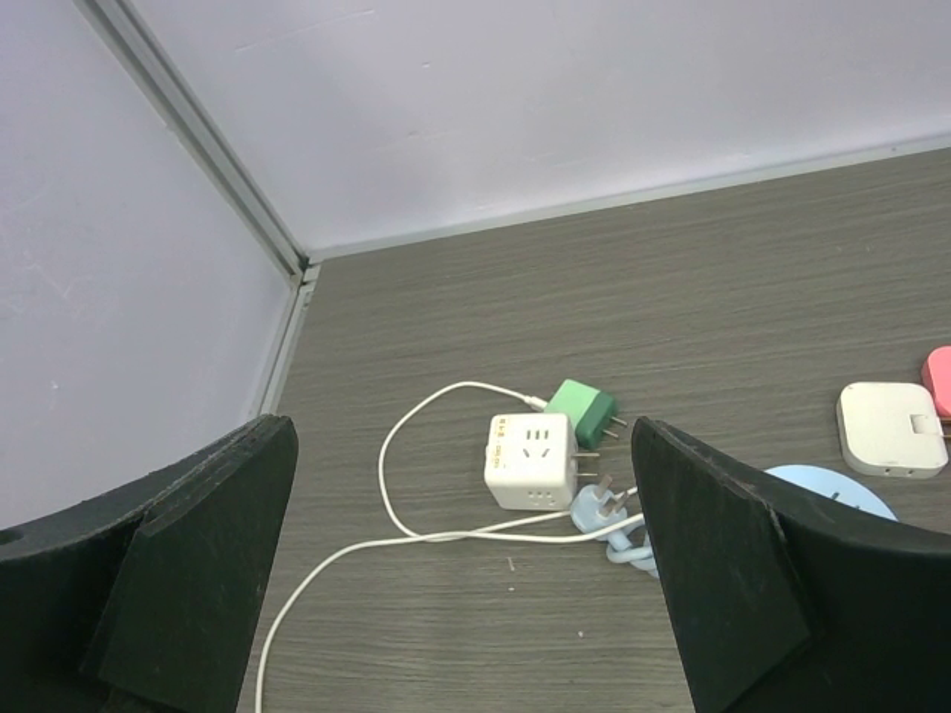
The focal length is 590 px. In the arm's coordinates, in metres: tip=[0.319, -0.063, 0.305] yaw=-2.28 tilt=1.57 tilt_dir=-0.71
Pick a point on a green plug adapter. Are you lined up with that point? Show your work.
Green plug adapter: at (589, 407)
Going straight down, the gripper lands at: (593, 672)
Offset right in the image: about 0.023 m
Offset up in the image: about 0.174 m
Image right, in the arm's axes = (cos(yaw), sin(yaw)) = (cos(-2.28), sin(-2.28)) = (-0.651, -0.759)
Image up, in the arm's axes = (-sin(yaw), cos(yaw)) = (0.759, -0.651)
Move = offset right * image right + offset up * image up = 0.023 * (-0.651, -0.759) + 0.174 * (0.759, -0.651) = (0.117, -0.131) m
New position = tip + move = (0.319, -0.063) + (0.117, -0.131) = (0.436, -0.194) m
Distance to move = sqrt(0.117^2 + (-0.131)^2) = 0.176 m
Lined up (within 0.02 m)? 0.176 >= 0.02, so no
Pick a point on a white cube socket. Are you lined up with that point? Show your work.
White cube socket: at (889, 424)
Going straight down, the gripper lands at: (593, 672)
Offset right in the image: about 0.216 m
Offset up in the image: about 0.130 m
Image right, in the arm's axes = (cos(yaw), sin(yaw)) = (cos(-2.28), sin(-2.28)) = (-0.651, -0.759)
Image up, in the arm's axes = (-sin(yaw), cos(yaw)) = (0.759, -0.651)
Move = offset right * image right + offset up * image up = 0.216 * (-0.651, -0.759) + 0.130 * (0.759, -0.651) = (-0.042, -0.249) m
New position = tip + move = (0.319, -0.063) + (-0.042, -0.249) = (0.277, -0.312) m
Distance to move = sqrt((-0.042)^2 + (-0.249)^2) = 0.253 m
Lined up (within 0.02 m)? 0.253 >= 0.02, so no
